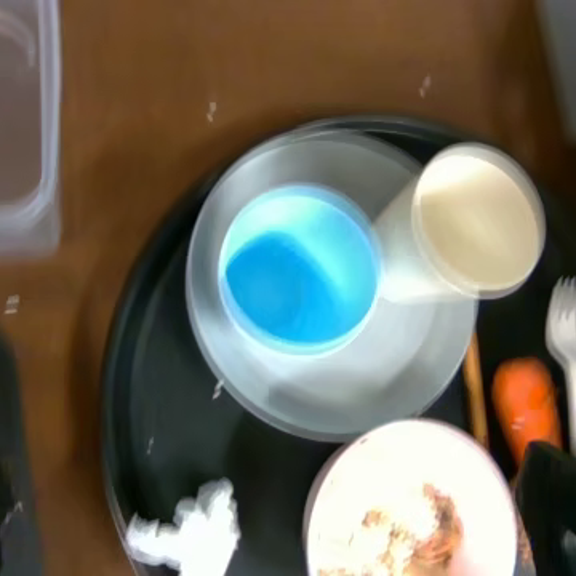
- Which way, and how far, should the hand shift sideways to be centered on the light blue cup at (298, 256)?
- Right: 2cm
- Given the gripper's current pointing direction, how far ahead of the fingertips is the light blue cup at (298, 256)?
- 22cm
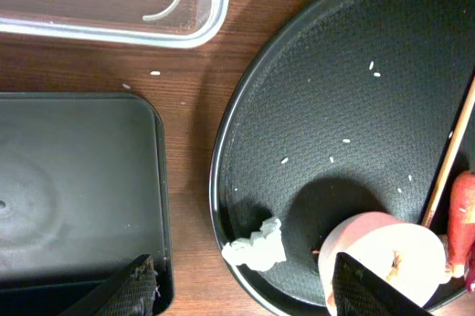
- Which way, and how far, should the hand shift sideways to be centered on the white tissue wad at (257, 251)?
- Right: 1cm
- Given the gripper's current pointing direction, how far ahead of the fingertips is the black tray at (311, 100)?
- 18cm
